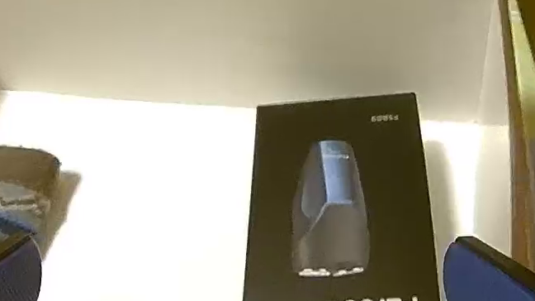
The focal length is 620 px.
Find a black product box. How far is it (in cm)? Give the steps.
Position in the image: (343, 253)
Endpoints: (248, 242), (431, 230)
Size in pixels = √((431 − 248)² + (242 − 230)²) = 183 px
Physical size ≈ 7.7 cm
Distance from the camera = focal length × physical size / size in pixels = 620 × 7.7 / 183 = 26.1 cm
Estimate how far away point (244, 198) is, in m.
0.322
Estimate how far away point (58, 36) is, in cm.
35.3
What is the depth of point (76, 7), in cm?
33.1
